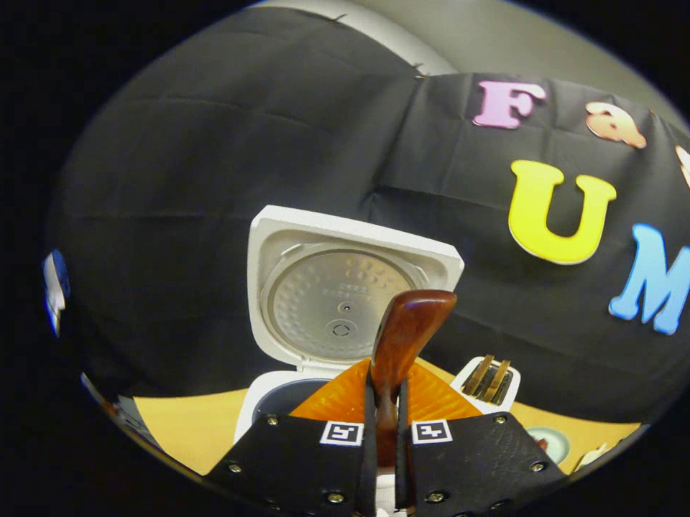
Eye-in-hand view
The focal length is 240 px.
Question: How far is the open white rice cooker seen at [325, 287] from me, looking through this camera? Use cm. Tell me briefly.
Answer: Roughly 25.9 centimeters from the viewpoint.

Question: What's the camera depth reading for the spot at pixel [422, 298]? Use cm. Tell me briefly.
Answer: It's about 8.5 centimeters away.

Question: Judging by depth only, is the spot at pixel [407, 432] nearer to the viewer than the spot at pixel [400, 238]?
Answer: Yep

Question: Estimate how far from the lens the spot at pixel [203, 235] is. Use cm. Tell me briefly.
Answer: Close to 75.8 centimeters.

